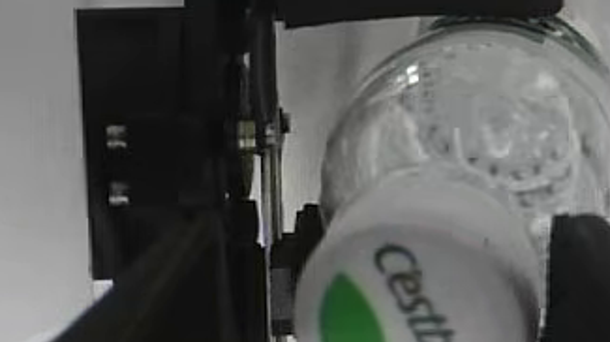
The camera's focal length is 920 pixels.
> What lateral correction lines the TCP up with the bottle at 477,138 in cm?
right 1.7 centimeters
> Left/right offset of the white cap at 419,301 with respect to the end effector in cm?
right 0.4 centimeters
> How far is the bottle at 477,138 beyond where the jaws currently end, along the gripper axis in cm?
4.4 centimeters
